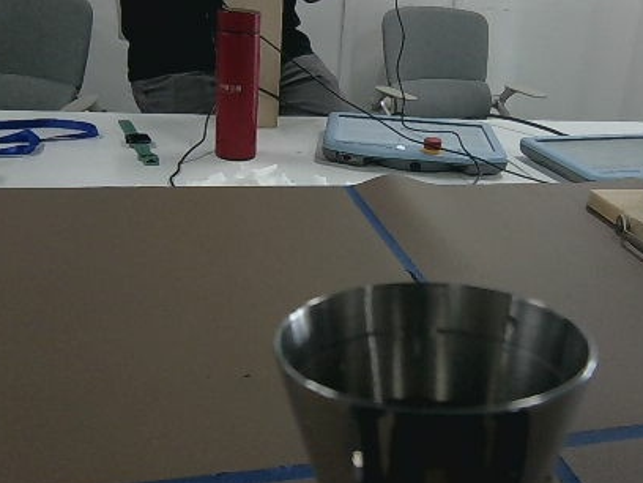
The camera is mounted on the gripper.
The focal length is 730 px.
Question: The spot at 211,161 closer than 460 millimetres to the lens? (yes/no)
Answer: no

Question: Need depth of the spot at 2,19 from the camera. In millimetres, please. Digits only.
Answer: 2016

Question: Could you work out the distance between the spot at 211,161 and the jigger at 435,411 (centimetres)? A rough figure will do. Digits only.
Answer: 98

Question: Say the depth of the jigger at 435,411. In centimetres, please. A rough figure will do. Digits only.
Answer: 17

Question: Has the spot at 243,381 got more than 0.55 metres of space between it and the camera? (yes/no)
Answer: no

